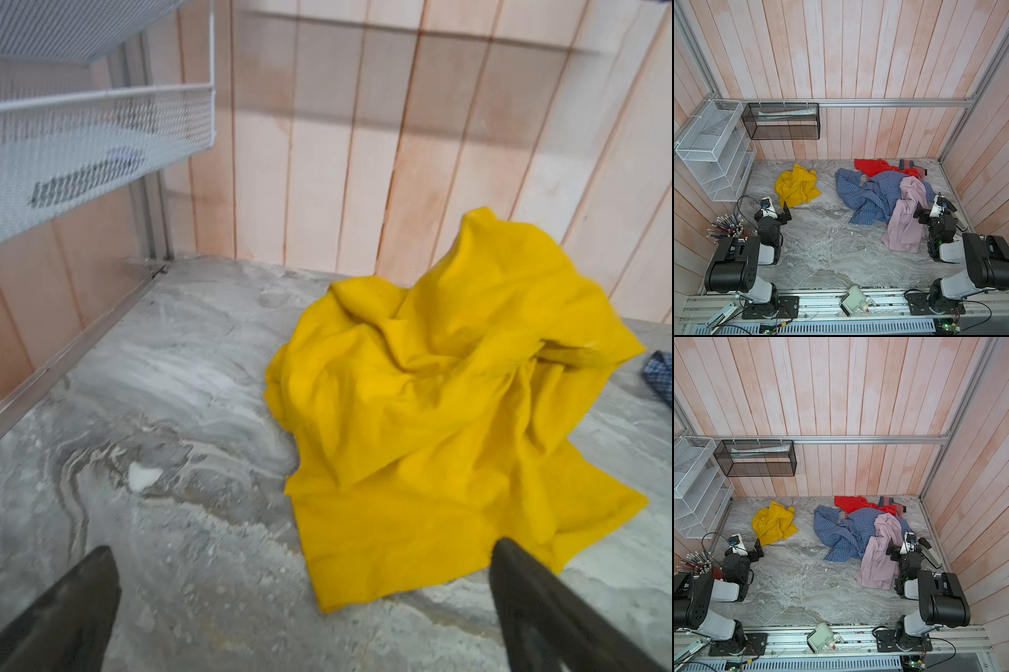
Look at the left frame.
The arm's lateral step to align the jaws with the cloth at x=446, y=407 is 2.9 inches to the right.
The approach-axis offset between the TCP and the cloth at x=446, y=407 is 3.7 inches.
